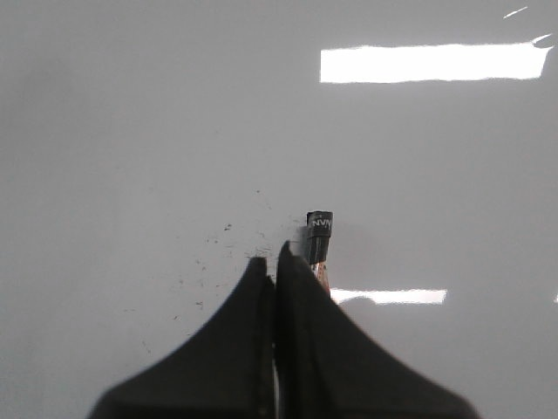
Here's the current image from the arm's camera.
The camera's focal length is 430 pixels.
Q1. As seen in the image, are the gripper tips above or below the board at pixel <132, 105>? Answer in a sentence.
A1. The gripper tips appear below the board at pixel <132, 105> in the image.

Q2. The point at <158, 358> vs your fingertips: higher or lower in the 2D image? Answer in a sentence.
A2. The point at <158, 358> is lower in the 2D image.

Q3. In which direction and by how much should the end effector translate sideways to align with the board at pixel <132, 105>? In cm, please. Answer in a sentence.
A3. That's 13.2 cm left.

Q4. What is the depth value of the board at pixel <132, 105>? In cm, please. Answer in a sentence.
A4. The camera is 40.0 cm from the board at pixel <132, 105>.

